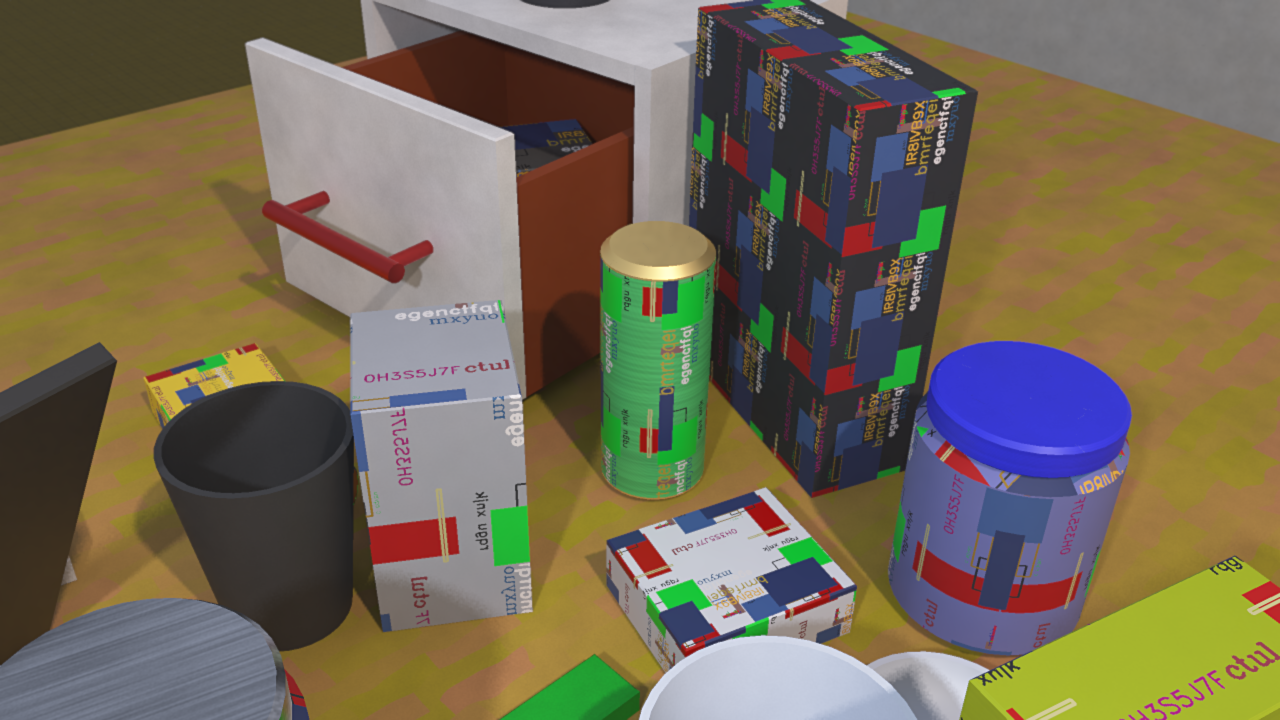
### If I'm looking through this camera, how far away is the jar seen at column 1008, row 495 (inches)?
18

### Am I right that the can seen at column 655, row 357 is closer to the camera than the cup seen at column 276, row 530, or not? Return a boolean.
False

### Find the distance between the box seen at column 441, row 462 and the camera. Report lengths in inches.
19

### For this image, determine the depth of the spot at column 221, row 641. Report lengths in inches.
12

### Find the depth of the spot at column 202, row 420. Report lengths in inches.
20

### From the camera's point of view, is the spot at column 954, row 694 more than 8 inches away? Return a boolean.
True

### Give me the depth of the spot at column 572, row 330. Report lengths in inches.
26

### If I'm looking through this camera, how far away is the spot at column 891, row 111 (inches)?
19

